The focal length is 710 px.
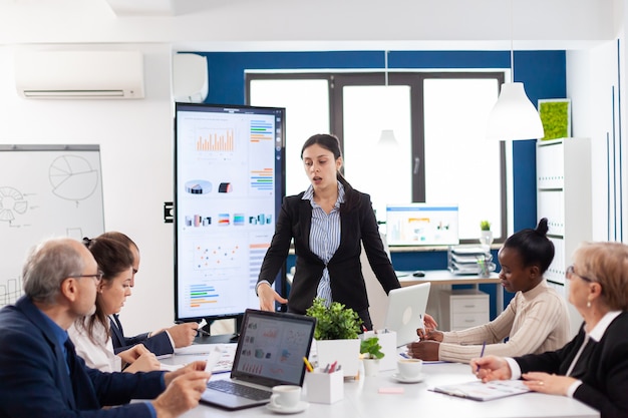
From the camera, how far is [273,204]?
407 centimetres

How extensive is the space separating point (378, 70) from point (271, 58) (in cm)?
106

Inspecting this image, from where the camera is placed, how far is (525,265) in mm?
2562

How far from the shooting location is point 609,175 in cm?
516

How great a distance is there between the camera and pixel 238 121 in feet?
13.1

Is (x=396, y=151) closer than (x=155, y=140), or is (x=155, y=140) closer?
(x=155, y=140)

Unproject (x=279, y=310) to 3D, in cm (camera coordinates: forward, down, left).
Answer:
(401, 57, 20)

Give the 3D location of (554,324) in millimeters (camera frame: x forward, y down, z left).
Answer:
(2467, 402, -838)

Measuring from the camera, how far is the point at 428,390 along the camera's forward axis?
2.18 metres

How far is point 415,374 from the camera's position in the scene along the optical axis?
229cm

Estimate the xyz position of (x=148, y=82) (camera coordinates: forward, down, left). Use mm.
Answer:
(4742, -848, 1107)

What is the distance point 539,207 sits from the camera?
22.8 feet

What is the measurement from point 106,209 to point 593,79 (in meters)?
3.68

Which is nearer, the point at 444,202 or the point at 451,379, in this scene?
the point at 451,379

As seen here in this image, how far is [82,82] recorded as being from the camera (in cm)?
457

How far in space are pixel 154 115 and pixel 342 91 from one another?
269 centimetres

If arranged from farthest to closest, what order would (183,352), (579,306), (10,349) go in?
1. (183,352)
2. (579,306)
3. (10,349)

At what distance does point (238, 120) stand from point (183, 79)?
134cm

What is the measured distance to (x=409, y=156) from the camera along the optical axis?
705cm

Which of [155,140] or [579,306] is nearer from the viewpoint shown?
[579,306]

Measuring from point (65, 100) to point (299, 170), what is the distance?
112 inches

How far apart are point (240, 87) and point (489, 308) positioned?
3095 mm

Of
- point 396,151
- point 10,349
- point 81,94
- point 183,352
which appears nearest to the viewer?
point 10,349
